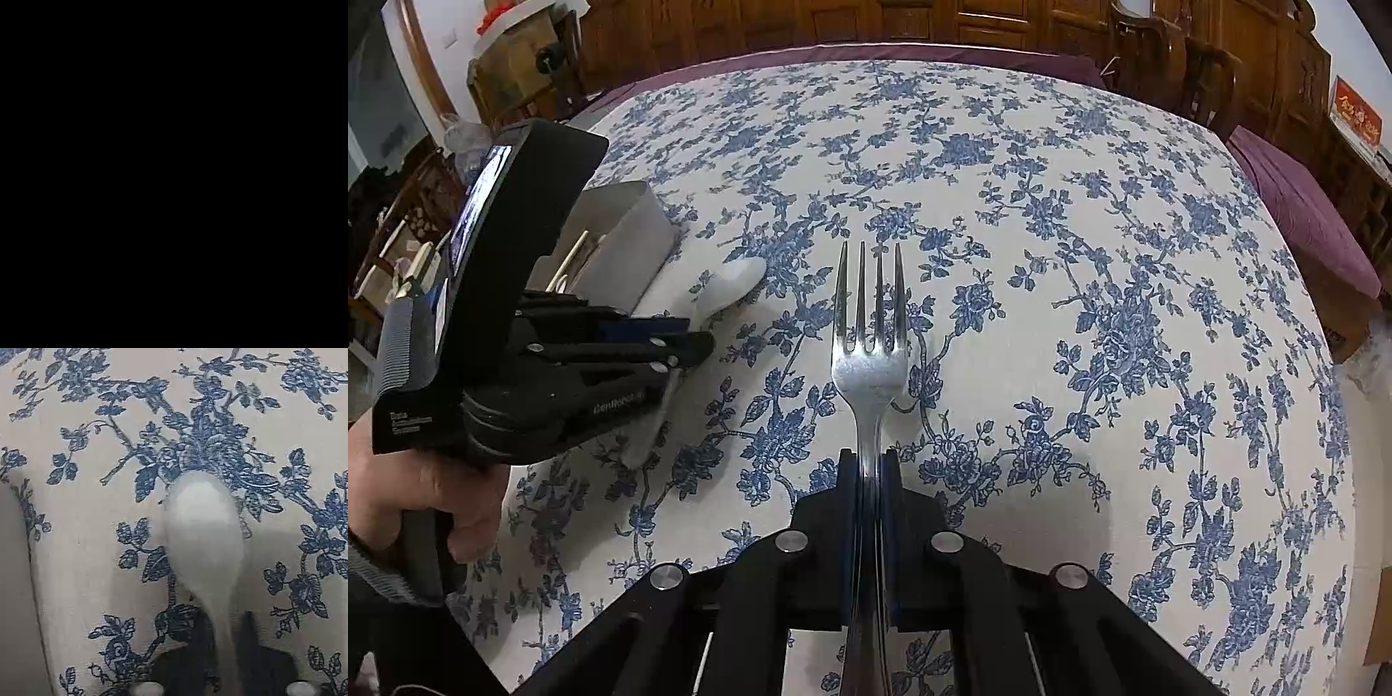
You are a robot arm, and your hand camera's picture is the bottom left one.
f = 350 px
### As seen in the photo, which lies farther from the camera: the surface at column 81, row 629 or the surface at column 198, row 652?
That would be the surface at column 81, row 629.

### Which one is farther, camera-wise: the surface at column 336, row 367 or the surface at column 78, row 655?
That's the surface at column 336, row 367.

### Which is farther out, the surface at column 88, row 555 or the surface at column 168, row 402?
The surface at column 168, row 402 is deeper.

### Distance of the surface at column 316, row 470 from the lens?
Its depth is about 6.0 inches.

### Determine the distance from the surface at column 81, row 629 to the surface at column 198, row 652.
My estimate is 2.3 inches.

